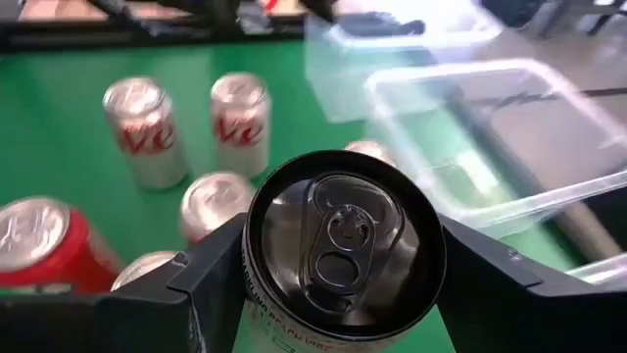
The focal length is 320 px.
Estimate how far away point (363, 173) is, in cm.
10.2
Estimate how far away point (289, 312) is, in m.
0.074
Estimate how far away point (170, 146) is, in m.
0.345
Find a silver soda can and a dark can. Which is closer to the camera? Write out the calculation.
Silver soda can: pixel (135, 102), depth ≈ 30.4 cm
Dark can: pixel (345, 270), depth ≈ 8.2 cm
Depths: 8.2 < 30.4
Answer: dark can
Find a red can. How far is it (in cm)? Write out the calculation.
Pixel: (55, 253)
Endpoints: (61, 202), (61, 284)
Size in the image = 284 − 202 = 82 px
True size ≈ 5.8 cm
Distance from the camera = focal length × true size ÷ size in the image = 320 × 5.8 ÷ 82 = 22.6 cm
